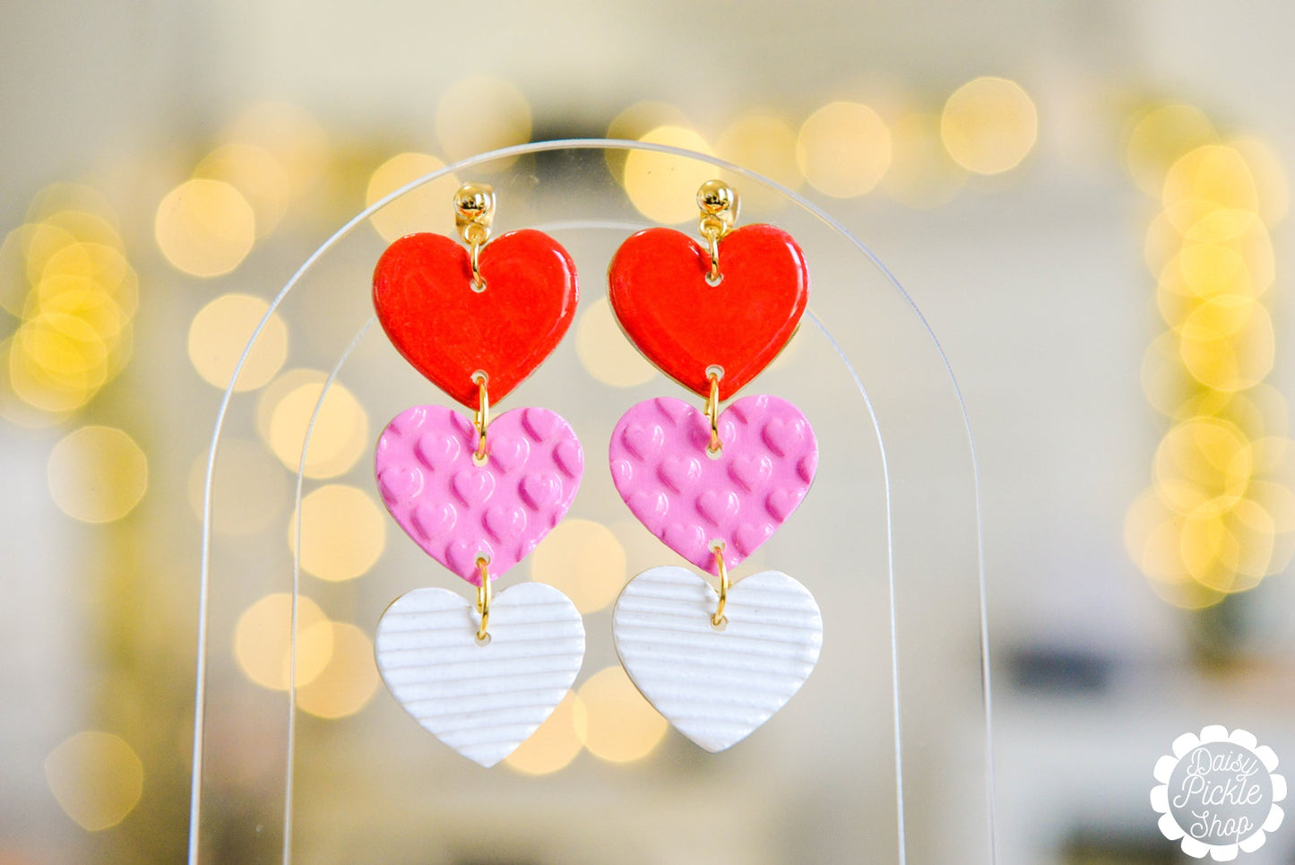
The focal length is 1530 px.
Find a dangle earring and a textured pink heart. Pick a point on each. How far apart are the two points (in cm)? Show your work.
Dangle earring: at (477, 480), depth ≈ 17.3 cm
Textured pink heart: at (715, 482), depth ≈ 17.5 cm
Difference across the image ≈ 2.7 cm
Depth difference = 17.5 - 17.3 = 0.2 cm
Distance = √(difference across the image² + depth difference²) = √(2.7² + 0.2²) = 2.7 cm
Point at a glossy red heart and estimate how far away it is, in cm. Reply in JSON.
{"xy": [469, 315], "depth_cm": 17.3}
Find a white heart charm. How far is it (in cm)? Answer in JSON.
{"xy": [715, 657], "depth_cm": 17.3}
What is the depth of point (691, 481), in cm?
17.4
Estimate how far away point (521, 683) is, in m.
0.17
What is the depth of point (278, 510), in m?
0.22
